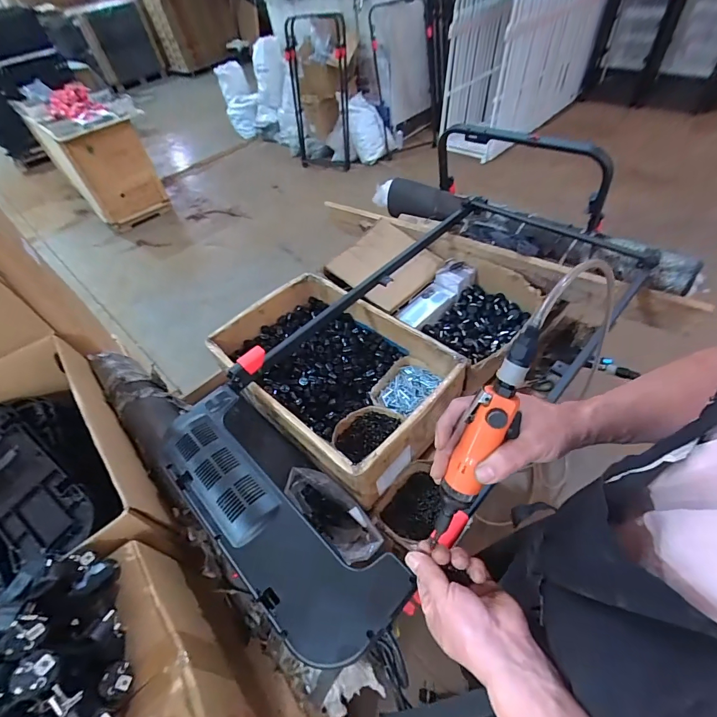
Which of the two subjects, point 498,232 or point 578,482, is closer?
point 578,482

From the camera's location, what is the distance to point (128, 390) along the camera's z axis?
823 mm

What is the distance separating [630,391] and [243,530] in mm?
529

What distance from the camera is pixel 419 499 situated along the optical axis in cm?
77.4

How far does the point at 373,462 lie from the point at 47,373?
0.806 metres

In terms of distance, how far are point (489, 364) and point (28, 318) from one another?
99.9 cm

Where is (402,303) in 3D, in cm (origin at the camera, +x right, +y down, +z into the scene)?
(12.2, -15.2, 105.2)

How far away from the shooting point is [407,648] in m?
1.164

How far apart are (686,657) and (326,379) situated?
78.0cm

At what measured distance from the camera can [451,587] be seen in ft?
1.350

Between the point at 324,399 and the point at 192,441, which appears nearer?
the point at 192,441

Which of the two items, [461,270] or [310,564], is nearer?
[310,564]

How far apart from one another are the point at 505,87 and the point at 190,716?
290.7 cm

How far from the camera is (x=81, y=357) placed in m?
0.868

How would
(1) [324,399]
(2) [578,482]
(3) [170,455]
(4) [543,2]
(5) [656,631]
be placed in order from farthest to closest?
(4) [543,2]
(1) [324,399]
(2) [578,482]
(3) [170,455]
(5) [656,631]

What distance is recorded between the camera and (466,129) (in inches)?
41.25

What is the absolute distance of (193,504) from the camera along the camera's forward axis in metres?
0.593

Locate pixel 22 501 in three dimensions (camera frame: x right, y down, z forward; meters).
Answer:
(-0.578, 0.246, 0.653)

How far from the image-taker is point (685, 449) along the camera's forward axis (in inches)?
11.21

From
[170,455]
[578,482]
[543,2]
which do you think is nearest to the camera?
[170,455]

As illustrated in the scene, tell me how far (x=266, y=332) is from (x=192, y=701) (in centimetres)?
74.6

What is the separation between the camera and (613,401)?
1.332ft

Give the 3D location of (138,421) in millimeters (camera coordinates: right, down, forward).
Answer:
(-453, 130, 779)
